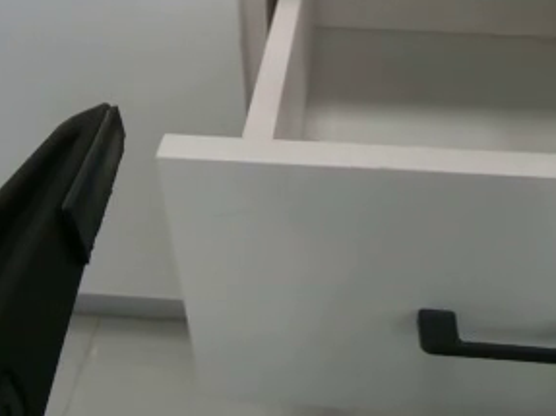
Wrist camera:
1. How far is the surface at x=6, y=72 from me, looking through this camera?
566 mm
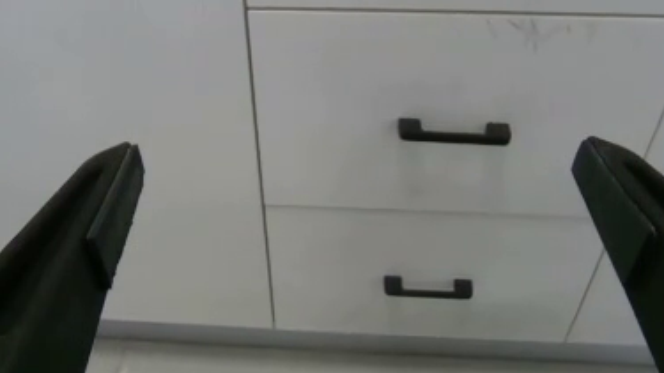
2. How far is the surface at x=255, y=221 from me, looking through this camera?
625 mm
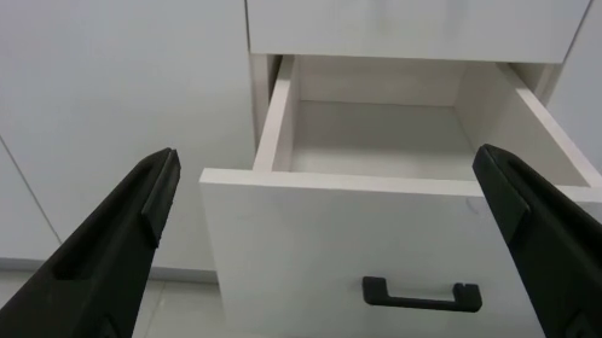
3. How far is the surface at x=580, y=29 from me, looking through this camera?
459 mm
